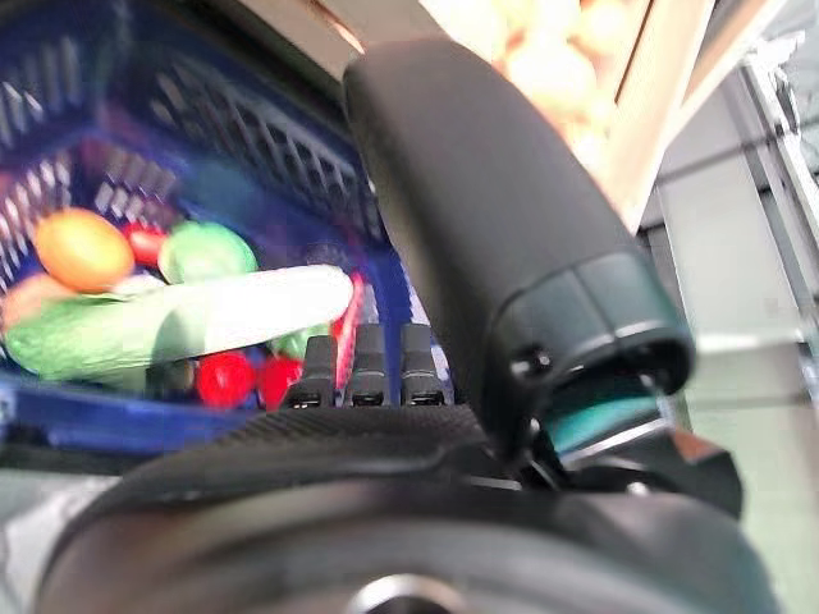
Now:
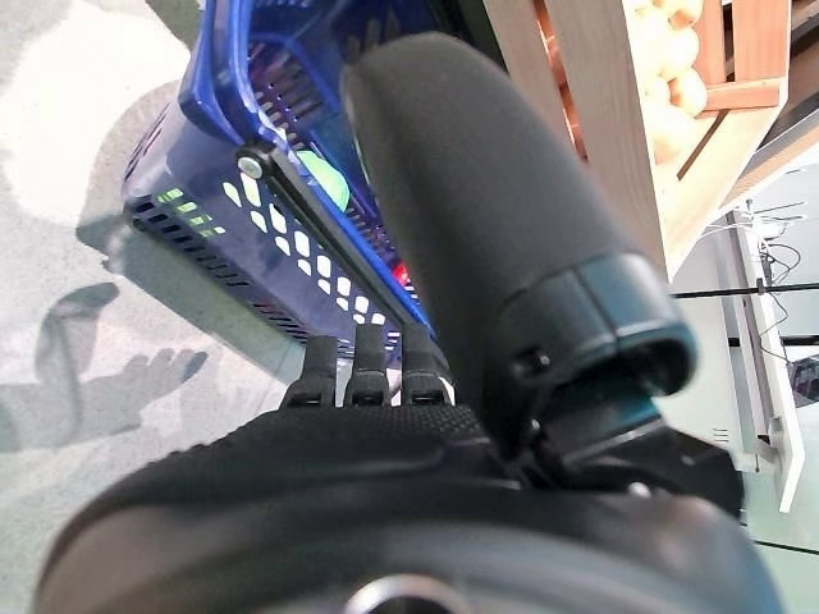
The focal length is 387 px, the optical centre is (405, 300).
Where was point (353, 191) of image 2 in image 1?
[259, 245]
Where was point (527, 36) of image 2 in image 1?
[331, 46]
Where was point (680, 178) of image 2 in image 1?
[613, 104]
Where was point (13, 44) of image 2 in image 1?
out of view
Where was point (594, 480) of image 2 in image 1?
on the gripper
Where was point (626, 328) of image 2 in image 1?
on the gripper
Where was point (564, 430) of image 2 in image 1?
on the gripper
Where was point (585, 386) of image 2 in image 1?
on the gripper
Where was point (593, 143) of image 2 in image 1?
hidden
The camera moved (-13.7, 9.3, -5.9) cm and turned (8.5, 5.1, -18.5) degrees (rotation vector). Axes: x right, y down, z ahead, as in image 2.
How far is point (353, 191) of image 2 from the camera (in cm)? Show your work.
In image 1: (259, 245)
Lens distortion: small
Without the rotation = (259, 245) rotated by (-8.5, -5.1, 18.5) degrees = (239, 251)
Shift in x = 239 - 353 = -114 px
Pixels from centre = 239 - 405 = -166 px
Depth = (focal length · move right - pixels from centre · move ahead) / shift = (387 · (-13.7) - (-166) · (-5.9)) / (-114) = (-5301.9 - 979.4) / (-114) = -6281.3 / (-114) = 55.1 cm
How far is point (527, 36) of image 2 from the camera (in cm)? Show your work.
In image 1: (331, 46)
Lens distortion: small
Without the rotation = (331, 46) rotated by (-8.5, -5.1, 18.5) degrees = (373, 104)
Shift in x = 373 - 527 = -154 px
Pixels from centre = 373 - 405 = -32 px
Depth = (focal length · move right - pixels from centre · move ahead) / shift = (387 · (-13.7) - (-32) · (-5.9)) / (-154) = (-5301.9 - 188.8) / (-154) = -5490.7 / (-154) = 35.7 cm
